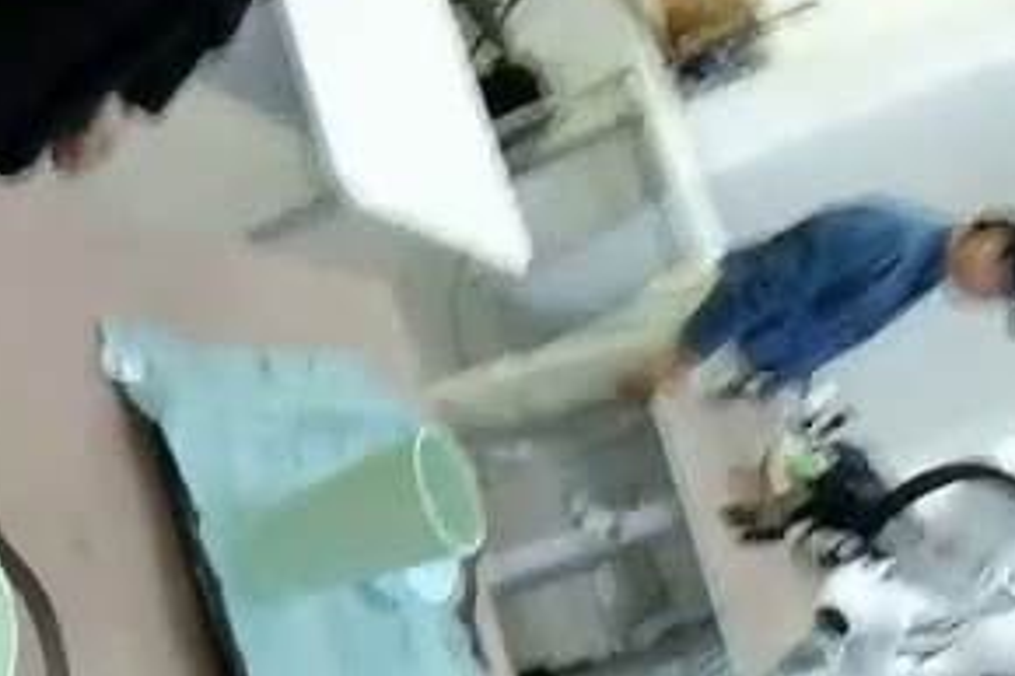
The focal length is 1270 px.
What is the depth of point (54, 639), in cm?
61.9
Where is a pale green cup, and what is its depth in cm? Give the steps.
Position in the image: (397, 509)
Edge pixels: (333, 475), (376, 575)
Apparent size = √((376 − 333)² + (575 − 475)²) = 109 px
True size ≈ 7.1 cm
Depth = focal length × true size / apparent size = 1270 × 7.1 / 109 = 82.7 cm
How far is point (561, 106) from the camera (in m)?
4.103
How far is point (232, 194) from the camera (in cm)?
288.7
